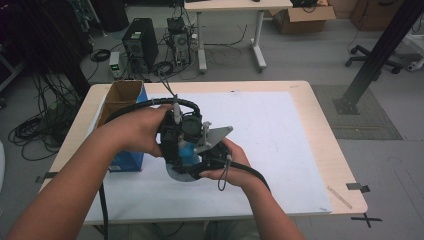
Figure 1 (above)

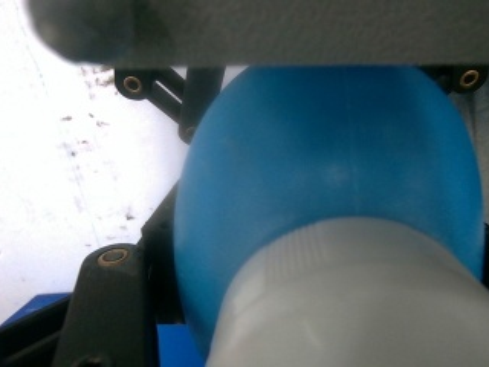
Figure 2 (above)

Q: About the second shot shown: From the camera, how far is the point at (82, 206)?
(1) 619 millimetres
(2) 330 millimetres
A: 2
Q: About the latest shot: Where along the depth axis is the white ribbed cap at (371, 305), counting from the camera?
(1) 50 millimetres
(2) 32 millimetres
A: 1
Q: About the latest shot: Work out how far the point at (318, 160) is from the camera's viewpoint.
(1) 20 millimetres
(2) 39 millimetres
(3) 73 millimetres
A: 3
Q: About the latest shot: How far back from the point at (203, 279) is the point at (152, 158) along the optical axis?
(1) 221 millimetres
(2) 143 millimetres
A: 1
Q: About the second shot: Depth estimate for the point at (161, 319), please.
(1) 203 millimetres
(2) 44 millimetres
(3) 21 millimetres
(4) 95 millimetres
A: 4
